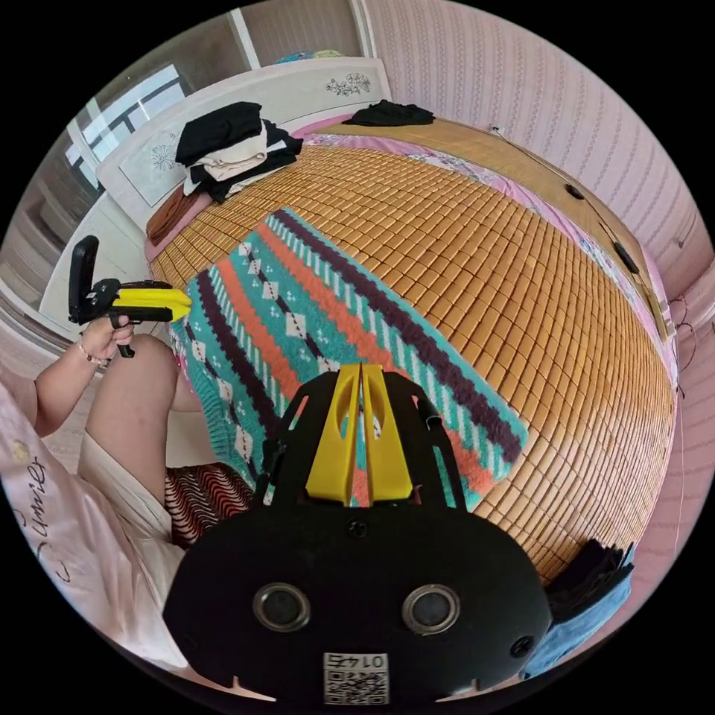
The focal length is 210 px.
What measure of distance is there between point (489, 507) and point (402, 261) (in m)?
0.420

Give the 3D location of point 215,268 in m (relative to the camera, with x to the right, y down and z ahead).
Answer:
(-0.313, -0.210, 0.368)

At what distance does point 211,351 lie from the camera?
31.0 centimetres

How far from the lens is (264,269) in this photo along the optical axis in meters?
0.345

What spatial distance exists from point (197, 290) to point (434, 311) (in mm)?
479

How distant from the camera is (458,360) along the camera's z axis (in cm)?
25.9

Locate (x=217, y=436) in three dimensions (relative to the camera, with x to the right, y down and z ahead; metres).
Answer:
(-0.220, 0.112, 0.272)

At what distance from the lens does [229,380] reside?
0.290 metres

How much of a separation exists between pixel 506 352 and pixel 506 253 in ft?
0.765

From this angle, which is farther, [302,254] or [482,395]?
[302,254]

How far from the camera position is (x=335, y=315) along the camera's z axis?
0.299 m

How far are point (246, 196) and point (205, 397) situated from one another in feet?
2.181

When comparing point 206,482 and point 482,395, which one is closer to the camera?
point 482,395

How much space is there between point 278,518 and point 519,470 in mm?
329

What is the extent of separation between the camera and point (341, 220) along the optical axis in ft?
1.313

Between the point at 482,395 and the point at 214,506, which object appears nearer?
the point at 482,395

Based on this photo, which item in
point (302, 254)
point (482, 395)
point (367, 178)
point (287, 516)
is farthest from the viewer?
point (367, 178)

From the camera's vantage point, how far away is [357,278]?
12.33 inches

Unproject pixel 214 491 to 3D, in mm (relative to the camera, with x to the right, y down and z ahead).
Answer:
(-351, 309, 386)

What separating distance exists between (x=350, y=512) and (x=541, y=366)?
0.374m

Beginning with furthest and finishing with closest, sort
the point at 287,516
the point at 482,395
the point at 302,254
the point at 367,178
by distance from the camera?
the point at 367,178, the point at 302,254, the point at 482,395, the point at 287,516

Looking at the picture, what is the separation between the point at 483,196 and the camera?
1.315 ft

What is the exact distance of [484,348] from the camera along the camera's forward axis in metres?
0.284
